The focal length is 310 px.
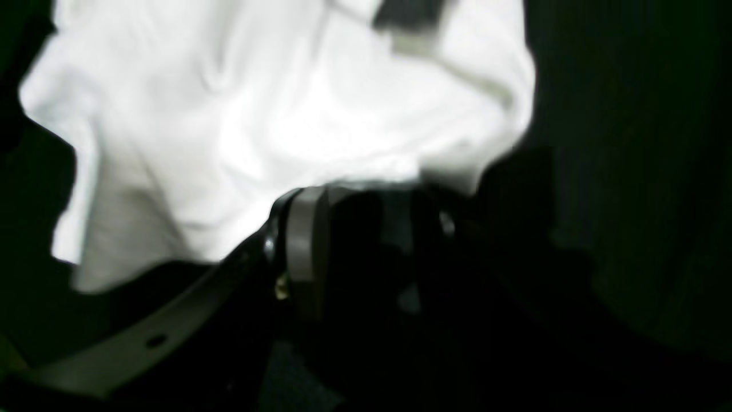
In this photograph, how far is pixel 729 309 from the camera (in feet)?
0.30

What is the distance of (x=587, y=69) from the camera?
108 millimetres

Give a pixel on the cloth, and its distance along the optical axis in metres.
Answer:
(274, 114), 0.110 metres

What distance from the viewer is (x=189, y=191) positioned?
0.365 ft

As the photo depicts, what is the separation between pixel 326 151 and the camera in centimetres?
10.9

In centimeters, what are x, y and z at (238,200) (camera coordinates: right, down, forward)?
(-4.6, -0.2, 11.2)

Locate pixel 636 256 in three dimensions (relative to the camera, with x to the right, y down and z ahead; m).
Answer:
(0.086, 0.016, 0.099)

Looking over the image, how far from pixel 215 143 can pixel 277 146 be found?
2.3 centimetres

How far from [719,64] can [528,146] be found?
0.206ft

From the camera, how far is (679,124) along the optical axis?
99mm

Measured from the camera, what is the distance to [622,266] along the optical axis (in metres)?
0.10

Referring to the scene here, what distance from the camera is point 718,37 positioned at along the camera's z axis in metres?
0.10

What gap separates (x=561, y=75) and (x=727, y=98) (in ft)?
0.16

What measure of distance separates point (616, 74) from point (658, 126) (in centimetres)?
2.2

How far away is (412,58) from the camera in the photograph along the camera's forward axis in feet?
0.38
